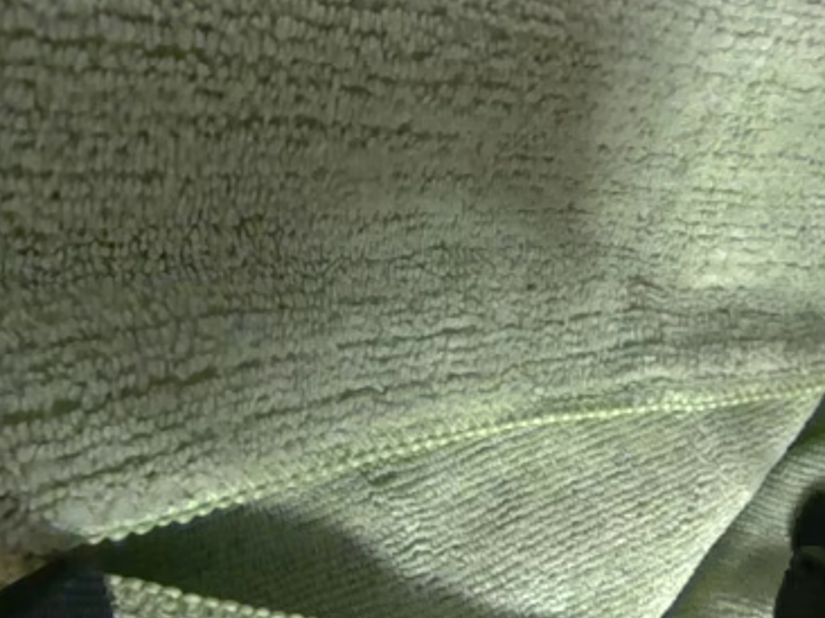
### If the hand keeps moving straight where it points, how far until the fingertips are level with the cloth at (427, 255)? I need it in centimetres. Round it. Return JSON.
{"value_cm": 4}

